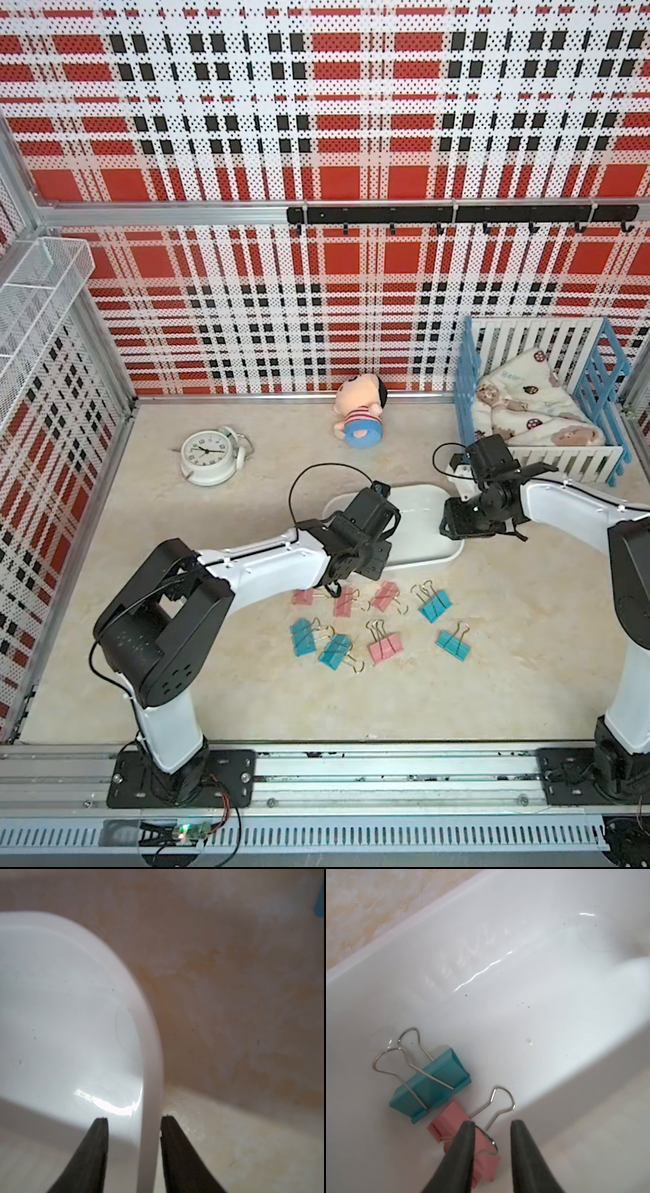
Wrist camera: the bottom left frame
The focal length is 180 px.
Q: distance from camera to point (x=43, y=999)?
A: 12.7 cm
Q: distance from camera to point (x=92, y=1153)?
A: 6.6 cm
Q: distance from camera to point (x=181, y=1006)?
A: 12.3 cm
Q: distance from camera to point (x=184, y=1167)?
A: 6.5 cm
Q: distance from camera to point (x=225, y=890)?
A: 11.4 cm
